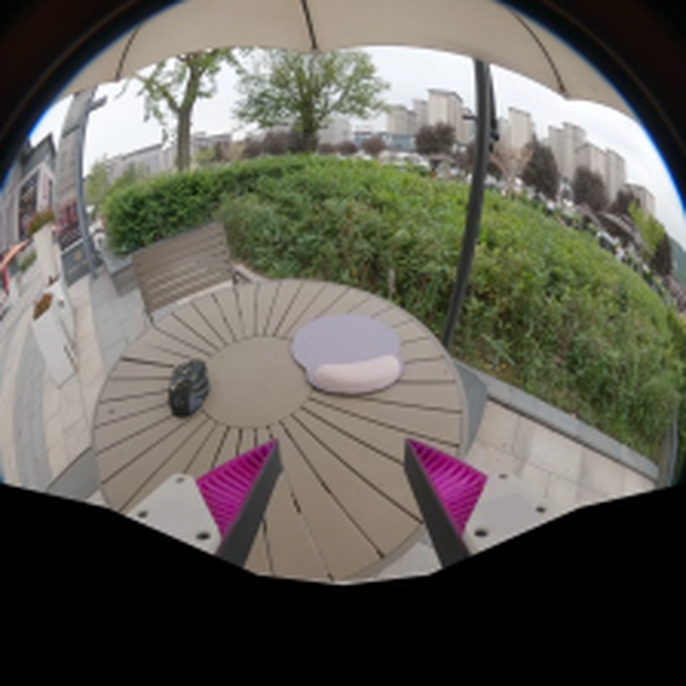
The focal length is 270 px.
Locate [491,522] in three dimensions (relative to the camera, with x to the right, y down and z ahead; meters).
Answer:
(0.051, 0.062, 0.065)

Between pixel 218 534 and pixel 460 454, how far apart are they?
1.343 ft

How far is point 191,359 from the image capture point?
530 millimetres

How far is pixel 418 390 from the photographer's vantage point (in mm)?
490

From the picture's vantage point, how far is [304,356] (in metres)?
0.548

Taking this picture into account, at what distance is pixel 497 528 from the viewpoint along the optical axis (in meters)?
0.061

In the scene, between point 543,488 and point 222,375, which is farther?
point 543,488

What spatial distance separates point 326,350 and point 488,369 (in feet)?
4.668

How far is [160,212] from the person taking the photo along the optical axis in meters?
2.453

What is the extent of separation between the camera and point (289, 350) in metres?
0.567

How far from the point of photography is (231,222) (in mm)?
2628

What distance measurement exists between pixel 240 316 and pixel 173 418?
0.331 metres

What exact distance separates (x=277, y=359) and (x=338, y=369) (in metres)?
0.138

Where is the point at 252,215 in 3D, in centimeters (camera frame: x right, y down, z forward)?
(-91.8, -127.6, 238.9)

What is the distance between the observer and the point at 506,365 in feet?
5.009

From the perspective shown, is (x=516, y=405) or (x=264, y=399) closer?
(x=264, y=399)

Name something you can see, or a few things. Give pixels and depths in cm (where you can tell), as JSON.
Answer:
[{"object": "round slatted wooden table", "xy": [271, 393], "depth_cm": 47.4}, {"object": "hedge", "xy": [460, 231]}]

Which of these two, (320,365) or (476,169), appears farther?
(476,169)
